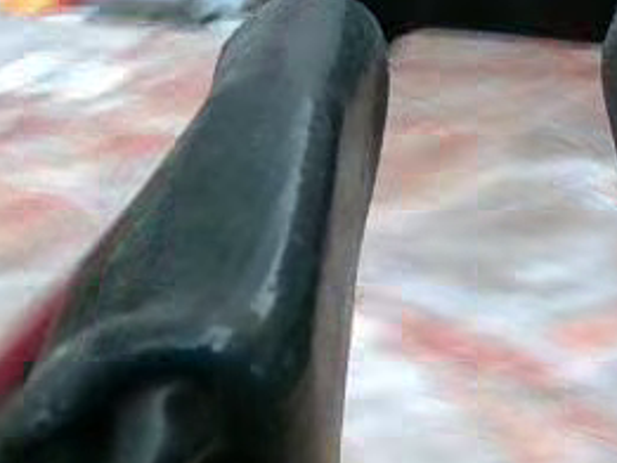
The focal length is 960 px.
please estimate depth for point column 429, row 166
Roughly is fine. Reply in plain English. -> From the viewpoint of this photo, point column 429, row 166 is 56 centimetres away.
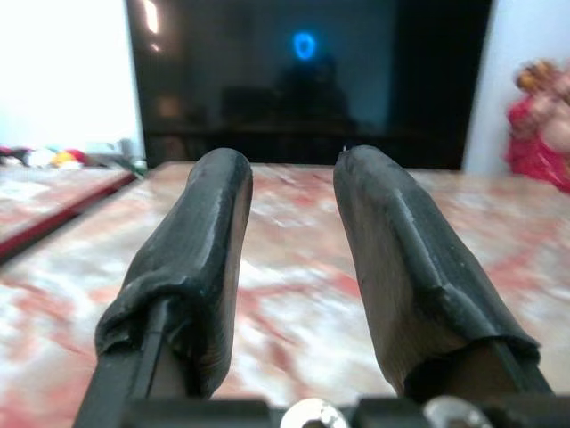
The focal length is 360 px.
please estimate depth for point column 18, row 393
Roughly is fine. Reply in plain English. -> From the viewpoint of this photo, point column 18, row 393 is 24 centimetres away.
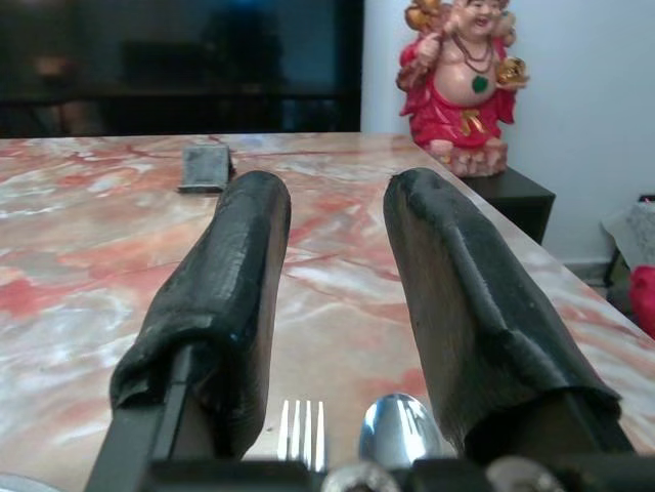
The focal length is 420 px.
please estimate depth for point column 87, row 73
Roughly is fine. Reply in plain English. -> From the viewpoint of this photo, point column 87, row 73 is 92 centimetres away.
